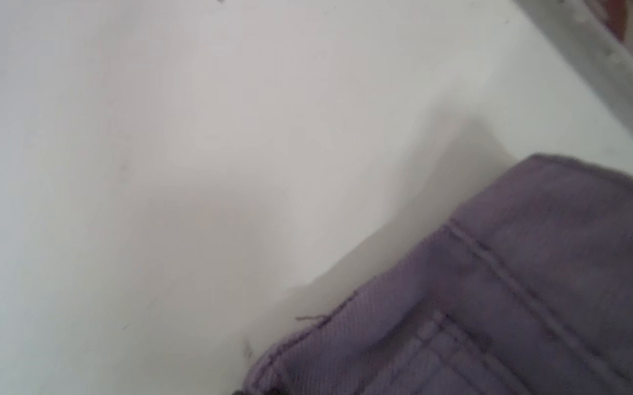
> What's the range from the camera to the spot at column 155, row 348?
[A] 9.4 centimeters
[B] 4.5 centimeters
[A]
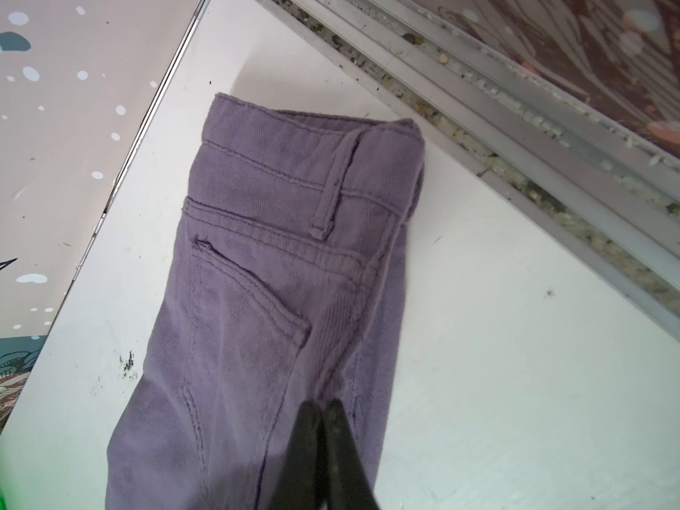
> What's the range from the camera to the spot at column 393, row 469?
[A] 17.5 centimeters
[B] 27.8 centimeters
[A]
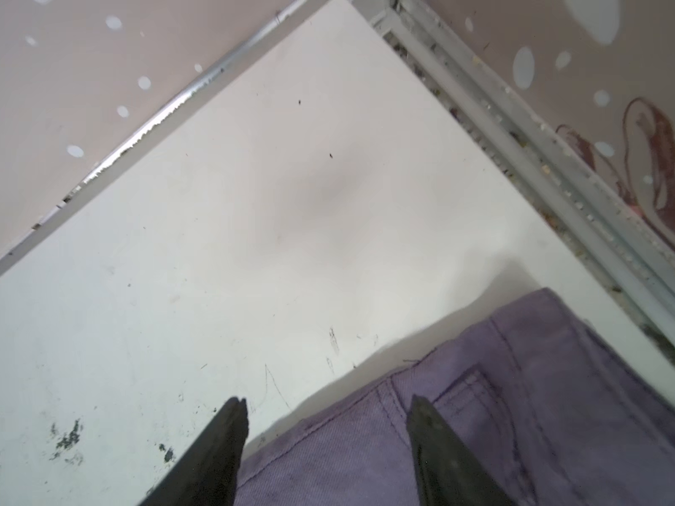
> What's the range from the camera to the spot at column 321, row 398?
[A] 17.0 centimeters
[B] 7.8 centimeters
[A]
